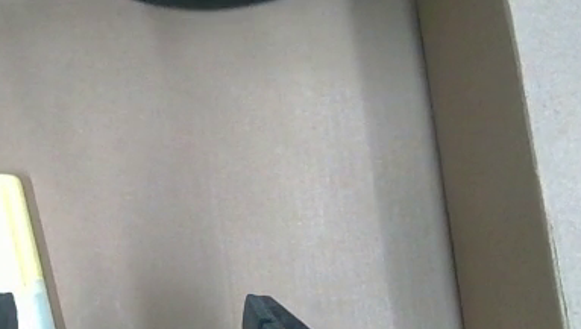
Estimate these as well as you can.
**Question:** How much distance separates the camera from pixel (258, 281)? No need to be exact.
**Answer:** 0.24 m.

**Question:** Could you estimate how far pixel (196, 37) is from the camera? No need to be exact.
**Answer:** 0.25 m.

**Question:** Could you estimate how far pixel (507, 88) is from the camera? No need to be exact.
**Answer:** 0.21 m.

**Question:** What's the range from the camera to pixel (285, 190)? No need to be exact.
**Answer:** 0.25 m.

